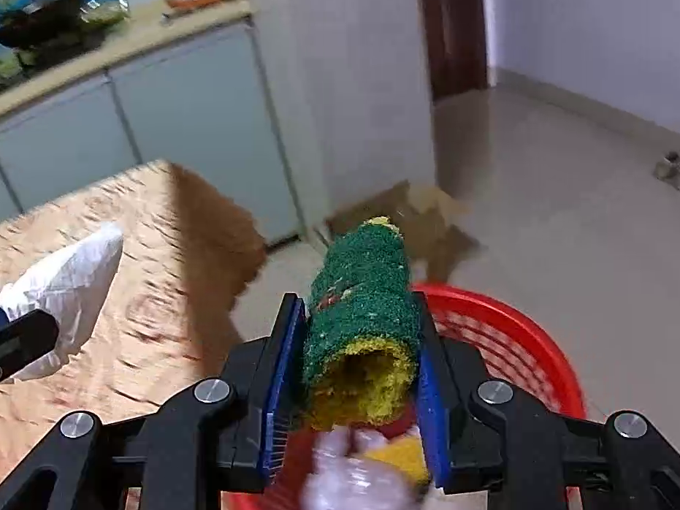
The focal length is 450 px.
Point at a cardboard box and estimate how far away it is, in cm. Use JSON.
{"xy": [421, 211], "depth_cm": 107.9}
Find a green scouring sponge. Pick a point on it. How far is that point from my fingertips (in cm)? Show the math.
Where the fingertips would meet: at (357, 322), depth ≈ 12.9 cm
Green scouring sponge: at (343, 386), depth ≈ 10.4 cm
Ahead = object depth − fingertip depth = 10.4 − 12.9 = -2.5 cm
Right of the fingertips ≈ -0.4 cm
Down from the fingertips ≈ 1.0 cm
Straight-line distance = √(ahead² + right² + down²) = √((-2.5)² + (-0.4)² + 1.0²) = 2.7 cm
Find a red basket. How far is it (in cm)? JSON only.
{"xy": [518, 350], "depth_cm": 26.6}
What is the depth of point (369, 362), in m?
0.106
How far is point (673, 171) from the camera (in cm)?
134.4
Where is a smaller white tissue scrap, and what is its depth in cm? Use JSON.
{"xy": [67, 284], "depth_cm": 15.6}
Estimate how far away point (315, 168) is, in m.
1.081
